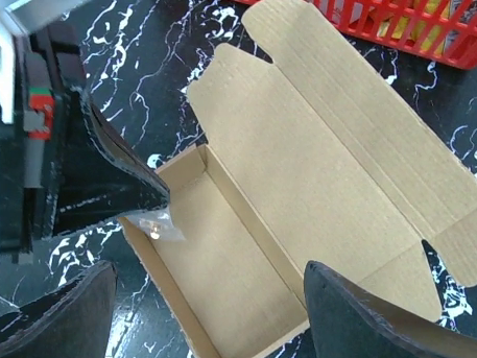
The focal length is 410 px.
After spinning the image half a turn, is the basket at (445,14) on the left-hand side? Yes
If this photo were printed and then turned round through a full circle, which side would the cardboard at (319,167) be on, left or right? Right
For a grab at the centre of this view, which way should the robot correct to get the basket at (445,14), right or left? Right
